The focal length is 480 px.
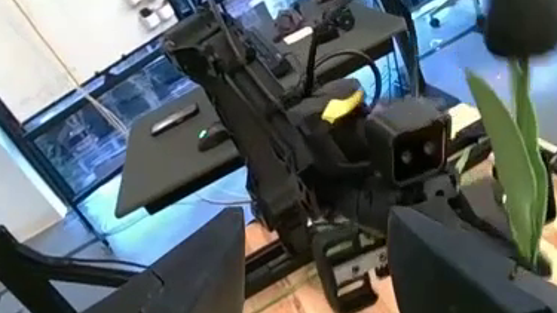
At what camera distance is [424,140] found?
0.33 metres

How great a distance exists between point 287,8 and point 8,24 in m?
2.04

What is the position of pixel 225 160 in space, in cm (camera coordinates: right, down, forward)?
(-11.9, 0.9, 108.4)

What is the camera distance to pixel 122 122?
320.0 cm

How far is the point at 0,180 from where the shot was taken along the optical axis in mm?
3163

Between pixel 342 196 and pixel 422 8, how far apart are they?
11.906ft

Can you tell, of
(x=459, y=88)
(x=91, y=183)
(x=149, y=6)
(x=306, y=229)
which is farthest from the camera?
(x=91, y=183)

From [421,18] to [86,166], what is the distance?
2671 millimetres

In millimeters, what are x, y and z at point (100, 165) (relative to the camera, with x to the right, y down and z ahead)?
(-1220, 59, 3300)

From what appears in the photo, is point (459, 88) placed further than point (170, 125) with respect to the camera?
Yes

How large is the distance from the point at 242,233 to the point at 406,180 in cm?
26.4

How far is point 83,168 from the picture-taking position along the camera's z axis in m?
3.27

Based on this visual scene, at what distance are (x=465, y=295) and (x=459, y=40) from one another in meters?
3.42

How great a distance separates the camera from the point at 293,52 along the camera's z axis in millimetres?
1192

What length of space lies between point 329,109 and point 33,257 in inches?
19.55

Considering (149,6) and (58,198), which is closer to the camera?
(149,6)

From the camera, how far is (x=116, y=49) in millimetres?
2993

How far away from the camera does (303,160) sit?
437 millimetres

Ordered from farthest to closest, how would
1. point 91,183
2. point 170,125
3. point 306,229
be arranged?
1. point 91,183
2. point 170,125
3. point 306,229

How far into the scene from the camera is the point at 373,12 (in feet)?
3.91

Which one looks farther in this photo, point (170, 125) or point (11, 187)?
point (11, 187)

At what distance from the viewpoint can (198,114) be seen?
1.39 m

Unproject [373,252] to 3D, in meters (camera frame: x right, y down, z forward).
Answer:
(0.072, 0.073, 0.366)
